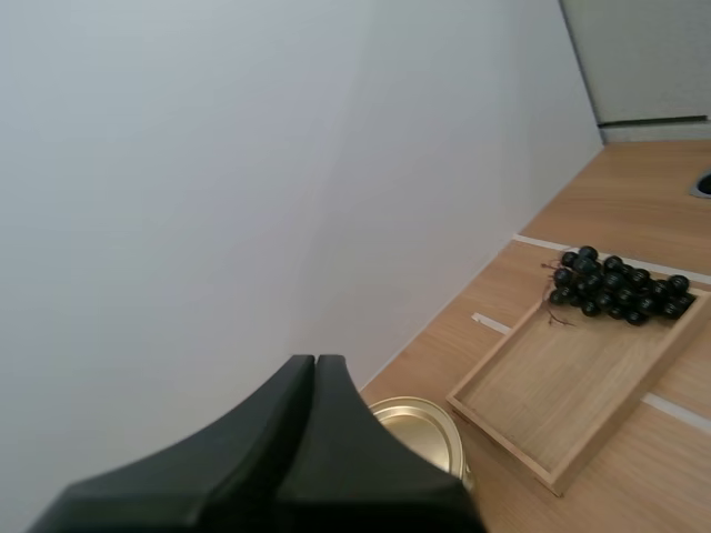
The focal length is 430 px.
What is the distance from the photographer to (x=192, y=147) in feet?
1.526

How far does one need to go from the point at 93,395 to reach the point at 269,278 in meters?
0.232

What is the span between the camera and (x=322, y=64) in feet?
1.672

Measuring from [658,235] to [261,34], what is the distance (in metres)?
0.551

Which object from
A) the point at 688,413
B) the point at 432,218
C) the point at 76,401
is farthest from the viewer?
the point at 432,218

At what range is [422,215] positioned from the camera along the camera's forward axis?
0.628m

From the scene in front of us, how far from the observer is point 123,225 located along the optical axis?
45.1 centimetres

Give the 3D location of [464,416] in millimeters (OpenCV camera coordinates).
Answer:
(118, 177, 502)

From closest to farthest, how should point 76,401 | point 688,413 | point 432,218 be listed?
point 688,413 < point 76,401 < point 432,218

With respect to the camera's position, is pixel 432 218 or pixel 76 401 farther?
pixel 432 218

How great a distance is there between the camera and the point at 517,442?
45.0 cm

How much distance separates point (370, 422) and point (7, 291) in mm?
482

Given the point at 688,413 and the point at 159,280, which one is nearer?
the point at 688,413

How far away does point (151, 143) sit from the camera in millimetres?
446

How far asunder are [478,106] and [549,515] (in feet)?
1.708

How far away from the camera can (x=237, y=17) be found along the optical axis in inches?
17.92

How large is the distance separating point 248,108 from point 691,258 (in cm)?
54.8

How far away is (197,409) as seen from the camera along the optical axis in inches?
21.04

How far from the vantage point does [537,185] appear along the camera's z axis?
0.724 metres

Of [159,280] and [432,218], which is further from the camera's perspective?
[432,218]

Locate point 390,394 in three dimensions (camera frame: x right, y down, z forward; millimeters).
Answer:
(38, 183, 612)

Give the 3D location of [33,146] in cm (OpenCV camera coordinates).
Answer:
(-30.7, -11.2, 39.9)

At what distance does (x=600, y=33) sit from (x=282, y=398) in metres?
0.802
